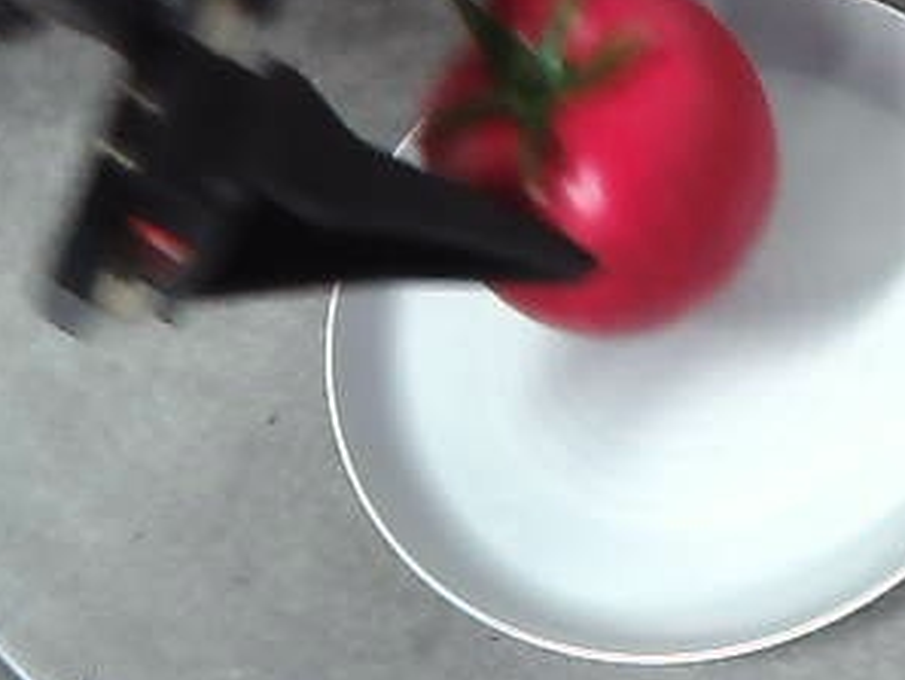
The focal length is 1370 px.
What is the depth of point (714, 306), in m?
0.353
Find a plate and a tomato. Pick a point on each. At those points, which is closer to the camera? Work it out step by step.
Plate: at (885, 455), depth ≈ 32.6 cm
Tomato: at (610, 147), depth ≈ 27.7 cm
Compare the depths: 27.7 < 32.6
Closer: tomato
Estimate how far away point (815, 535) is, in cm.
32.5
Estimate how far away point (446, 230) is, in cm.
26.5
